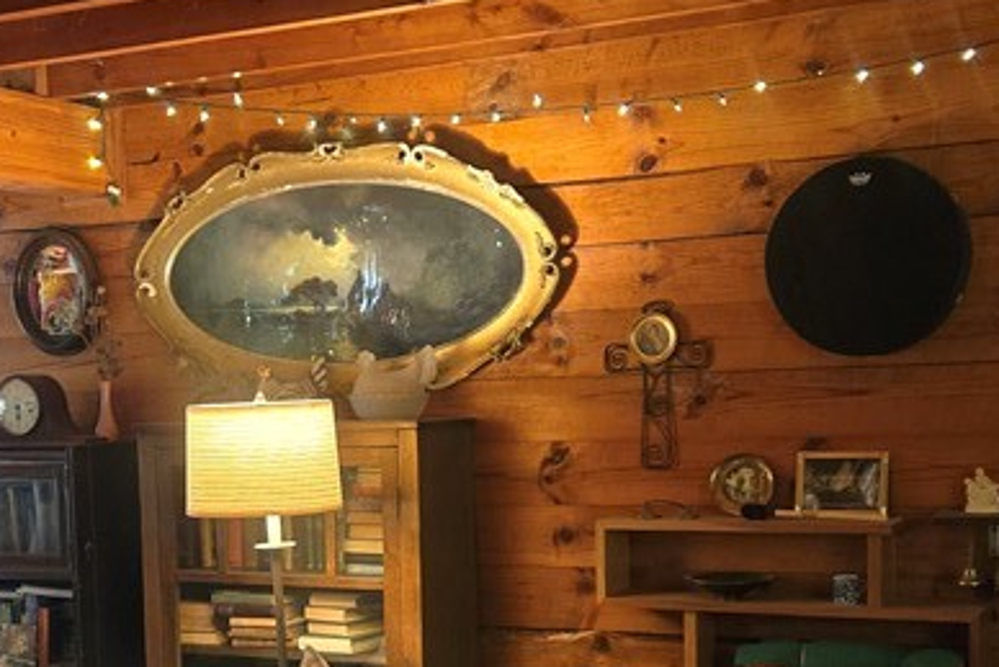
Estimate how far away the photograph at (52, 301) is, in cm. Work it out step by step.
Edge pixels: (57, 228), (57, 358)
Real span ≈ 35.8 cm
Apparent span = 358 − 228 = 130 px
Focal length ≈ 1750 px
Depth = focal length × real span ÷ apparent span = 1750 × 35.8 ÷ 130 = 481.9 cm
